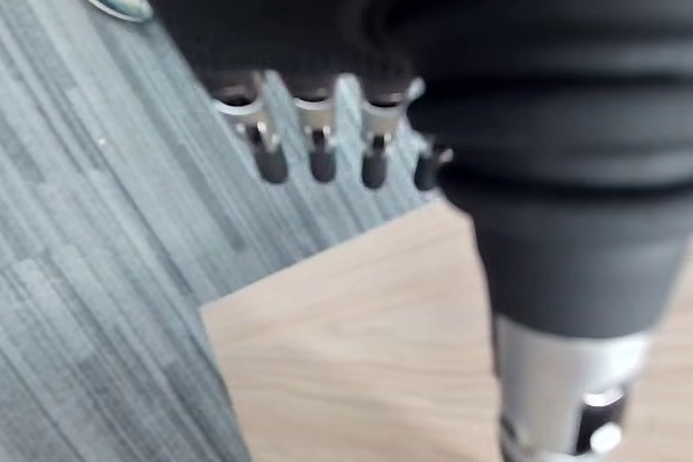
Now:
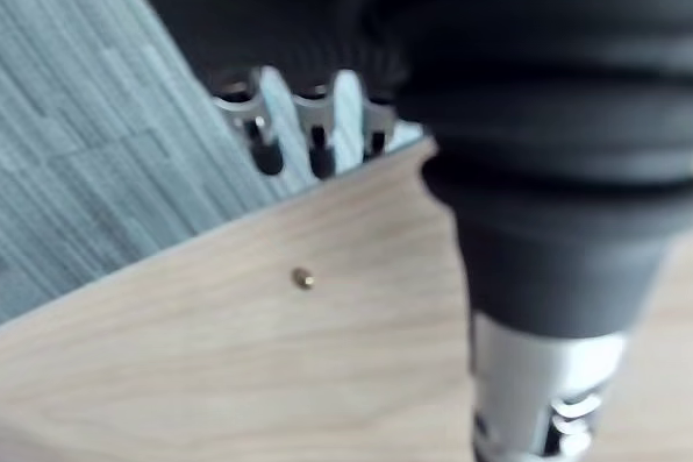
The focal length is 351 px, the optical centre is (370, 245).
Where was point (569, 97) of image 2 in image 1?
on the gripper
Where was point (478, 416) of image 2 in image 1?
on the gripper
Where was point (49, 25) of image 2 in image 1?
hidden
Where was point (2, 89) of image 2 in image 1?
hidden
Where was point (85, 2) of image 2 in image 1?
hidden
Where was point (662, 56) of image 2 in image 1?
on the gripper
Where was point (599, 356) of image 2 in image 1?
on the gripper
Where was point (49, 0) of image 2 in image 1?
hidden
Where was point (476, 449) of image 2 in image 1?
on the gripper
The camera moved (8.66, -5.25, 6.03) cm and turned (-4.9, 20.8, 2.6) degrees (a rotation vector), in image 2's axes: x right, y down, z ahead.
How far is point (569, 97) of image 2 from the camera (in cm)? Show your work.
Match in image 1: it moves with the camera, so can't triangulate
Depth ~ 3.9 cm
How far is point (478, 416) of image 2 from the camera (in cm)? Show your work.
Match in image 1: it moves with the camera, so can't triangulate
Depth ~ 7.6 cm
